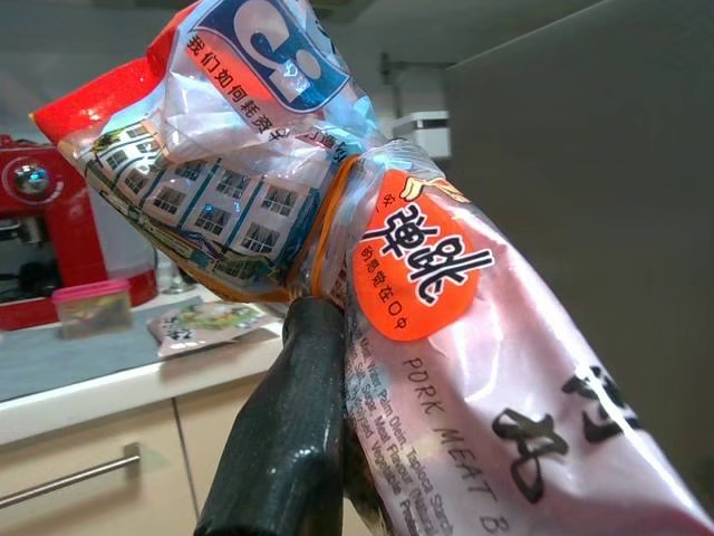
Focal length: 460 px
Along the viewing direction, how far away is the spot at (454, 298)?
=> 6.1 cm
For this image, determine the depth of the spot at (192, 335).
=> 50.3 cm
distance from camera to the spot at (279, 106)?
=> 8.4 cm
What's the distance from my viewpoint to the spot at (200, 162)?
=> 8.0 cm
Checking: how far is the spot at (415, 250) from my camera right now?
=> 6.6 cm
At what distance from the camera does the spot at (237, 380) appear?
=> 52.9 cm
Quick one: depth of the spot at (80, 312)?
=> 60.2 cm
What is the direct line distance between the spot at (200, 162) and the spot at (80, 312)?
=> 63.0 cm
